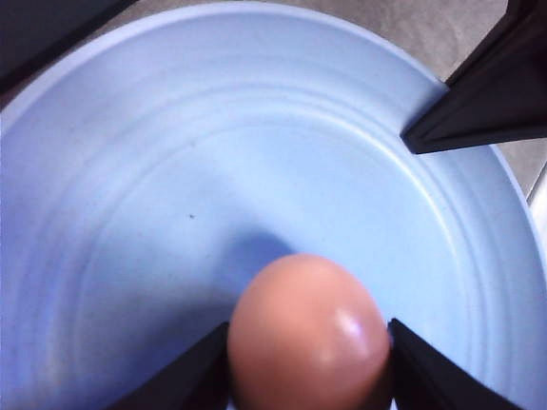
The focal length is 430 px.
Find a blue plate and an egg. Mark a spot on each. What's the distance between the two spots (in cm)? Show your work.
Blue plate: pixel (210, 142), depth ≈ 14.1 cm
Egg: pixel (309, 337), depth ≈ 9.4 cm
Gap across the image ≈ 6.1 cm
Depth gap = 14.1 - 9.4 = 4.7 cm
Total distance = √(gap across the image² + depth gap²) = √(6.1² + 4.7²) = 7.7 cm
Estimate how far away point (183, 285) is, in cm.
13.3
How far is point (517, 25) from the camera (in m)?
0.127
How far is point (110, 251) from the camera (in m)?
0.124
